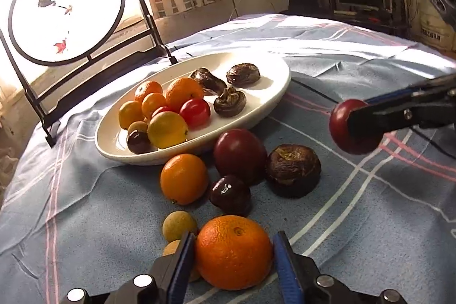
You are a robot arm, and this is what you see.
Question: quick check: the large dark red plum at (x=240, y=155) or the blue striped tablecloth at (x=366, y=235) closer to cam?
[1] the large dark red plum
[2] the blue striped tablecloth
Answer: [2] the blue striped tablecloth

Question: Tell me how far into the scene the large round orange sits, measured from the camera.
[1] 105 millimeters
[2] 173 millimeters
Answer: [1] 105 millimeters

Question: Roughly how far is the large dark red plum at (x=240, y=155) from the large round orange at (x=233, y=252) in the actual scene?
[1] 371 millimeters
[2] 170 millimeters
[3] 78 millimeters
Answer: [3] 78 millimeters

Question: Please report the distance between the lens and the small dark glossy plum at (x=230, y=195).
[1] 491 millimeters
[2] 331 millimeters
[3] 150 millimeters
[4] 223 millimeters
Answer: [3] 150 millimeters

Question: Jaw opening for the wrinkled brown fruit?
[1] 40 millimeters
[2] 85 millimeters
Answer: [1] 40 millimeters

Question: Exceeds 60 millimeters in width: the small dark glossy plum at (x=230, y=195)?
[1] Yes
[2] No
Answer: [2] No

